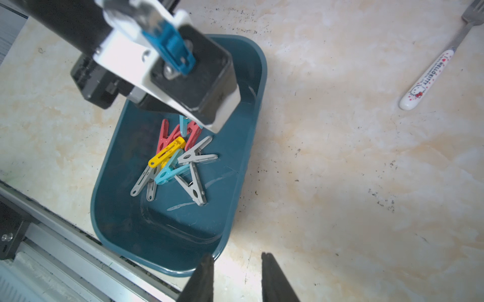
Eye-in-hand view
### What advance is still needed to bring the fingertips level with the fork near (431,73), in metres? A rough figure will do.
About 0.15 metres along the axis.

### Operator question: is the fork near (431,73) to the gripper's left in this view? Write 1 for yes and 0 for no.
0

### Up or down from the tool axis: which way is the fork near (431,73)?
Move up.

